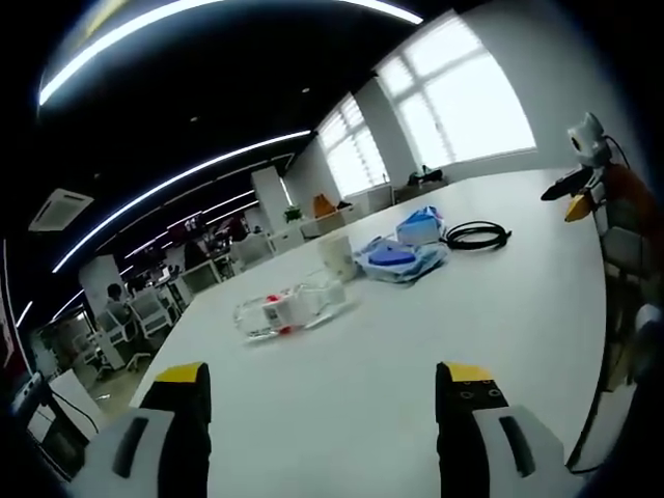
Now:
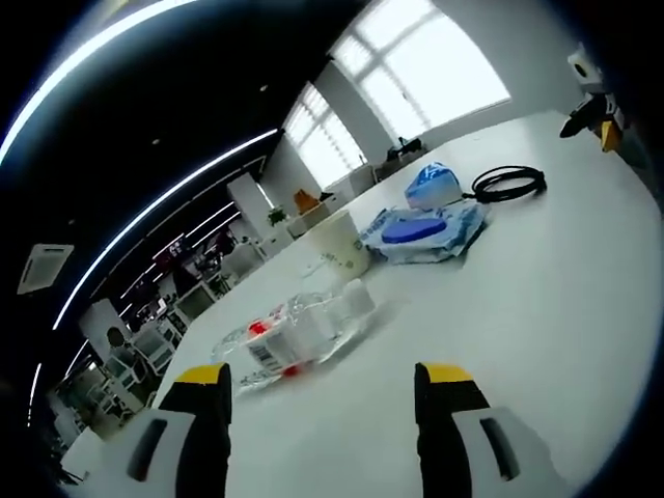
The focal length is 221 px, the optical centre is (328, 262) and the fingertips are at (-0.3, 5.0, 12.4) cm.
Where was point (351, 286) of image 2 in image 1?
[334, 284]
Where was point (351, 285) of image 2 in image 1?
[333, 284]
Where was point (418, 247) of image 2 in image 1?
[386, 270]
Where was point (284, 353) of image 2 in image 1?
[286, 316]
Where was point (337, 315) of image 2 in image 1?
[322, 301]
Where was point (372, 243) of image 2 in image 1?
[360, 261]
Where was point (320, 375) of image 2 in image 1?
[302, 336]
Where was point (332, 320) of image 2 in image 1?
[318, 302]
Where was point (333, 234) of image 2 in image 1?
[331, 249]
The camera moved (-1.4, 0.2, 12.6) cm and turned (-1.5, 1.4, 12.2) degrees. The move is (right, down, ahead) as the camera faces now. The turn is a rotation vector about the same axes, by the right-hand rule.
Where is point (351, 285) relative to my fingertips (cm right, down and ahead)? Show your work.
Match in image 1: (333, 284)
Lens distortion: small
Without the rotation = (333, 284) rotated by (1.5, -1.4, -12.2) degrees = (332, 277)
Parallax in x = 332 - 351 = -19 px
Pixels from centre = 332 - 328 = 4 px
Depth = (focal length * move right - pixels from centre * move ahead) / parallax = (221 * (-1.4) - 4 * 12.6) / (-19) = (-309.4 - 50.4) / (-19) = -359.8 / (-19) = 18.9 cm
Right of the camera = (x - centre x) * depth / focal length = (351 - 328) * 18.9 / 221 = 2.0 cm
Down from the camera = (y - centre y) * depth / focal length = (285 - 262) * 18.9 / 221 = 2.0 cm
Offset = (right, down, depth) - fingertips = (2.0, 2.0, 18.9) - (-0.3, 5.0, 12.4) = (2.3, -3.0, 6.5) cm
Is that point where the fingertips would close? no
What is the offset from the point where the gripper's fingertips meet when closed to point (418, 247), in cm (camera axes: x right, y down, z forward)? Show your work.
Match in image 1: (386, 270)
Lens distortion: too large to triangulate
Depth by eye ≈ 22.7 cm
Right of the camera ≈ 9.8 cm
Down from the camera ≈ -1.7 cm
Offset = (right, down, depth) - fingertips = (9.8, -1.7, 22.7) - (-0.3, 5.0, 12.4) = (10.1, -6.7, 10.3) cm
Is that point where the fingertips would close? no
